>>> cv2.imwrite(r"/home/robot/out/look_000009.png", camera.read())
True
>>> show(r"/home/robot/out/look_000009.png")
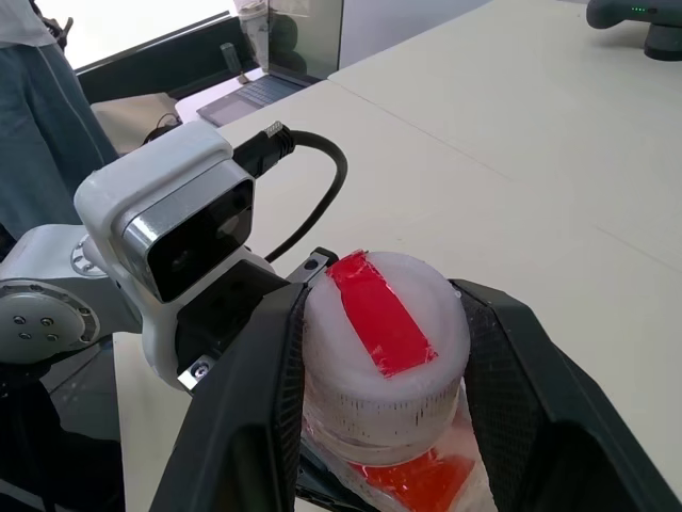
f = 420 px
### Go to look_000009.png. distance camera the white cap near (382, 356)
0.080 meters

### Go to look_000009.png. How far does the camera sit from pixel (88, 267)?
0.207 meters

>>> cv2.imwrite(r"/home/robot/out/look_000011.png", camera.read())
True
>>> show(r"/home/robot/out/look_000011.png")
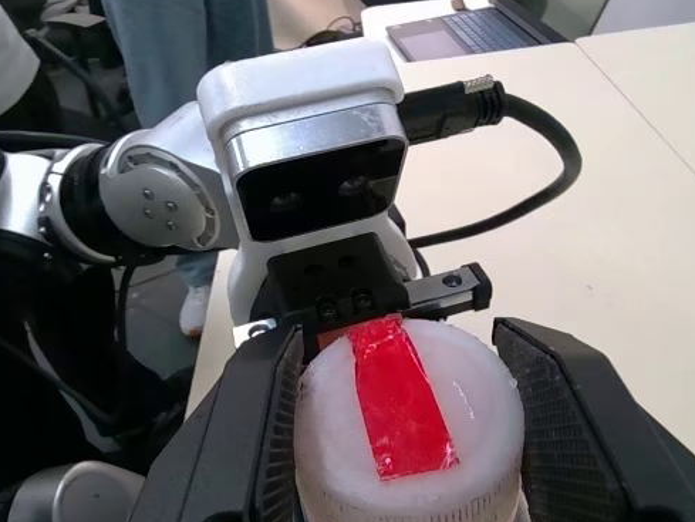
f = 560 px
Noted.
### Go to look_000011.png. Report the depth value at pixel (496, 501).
0.078 meters

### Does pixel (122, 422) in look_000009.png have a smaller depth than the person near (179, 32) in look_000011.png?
Yes

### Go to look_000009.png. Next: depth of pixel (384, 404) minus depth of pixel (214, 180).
-0.050 meters

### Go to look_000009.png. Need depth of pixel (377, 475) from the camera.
0.101 meters

